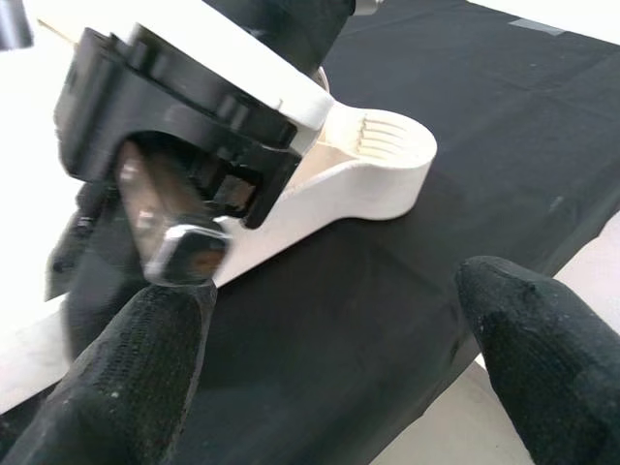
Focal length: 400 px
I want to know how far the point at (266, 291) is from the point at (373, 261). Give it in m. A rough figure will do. I get 0.06 m.
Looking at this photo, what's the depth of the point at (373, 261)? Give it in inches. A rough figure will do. The point at (373, 261) sits about 9 in away.
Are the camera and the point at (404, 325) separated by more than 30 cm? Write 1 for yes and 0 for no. 0
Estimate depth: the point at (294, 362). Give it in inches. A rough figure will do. The depth is 7 in.
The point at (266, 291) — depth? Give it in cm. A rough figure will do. Maybe 20 cm.
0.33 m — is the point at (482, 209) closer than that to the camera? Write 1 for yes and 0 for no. 1
